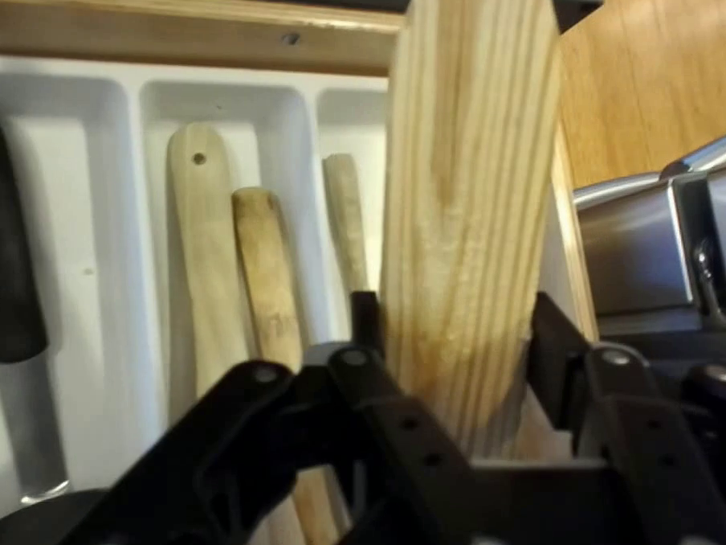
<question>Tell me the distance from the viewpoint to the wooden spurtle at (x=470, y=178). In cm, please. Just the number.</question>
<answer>14.2</answer>
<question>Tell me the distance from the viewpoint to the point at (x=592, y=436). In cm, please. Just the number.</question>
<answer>11.1</answer>
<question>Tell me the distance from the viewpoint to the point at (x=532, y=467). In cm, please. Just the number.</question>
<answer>9.7</answer>
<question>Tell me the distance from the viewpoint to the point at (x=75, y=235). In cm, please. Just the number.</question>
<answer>30.3</answer>
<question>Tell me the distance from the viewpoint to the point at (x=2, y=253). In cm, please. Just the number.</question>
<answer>27.3</answer>
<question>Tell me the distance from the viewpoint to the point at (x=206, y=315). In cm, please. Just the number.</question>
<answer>30.1</answer>
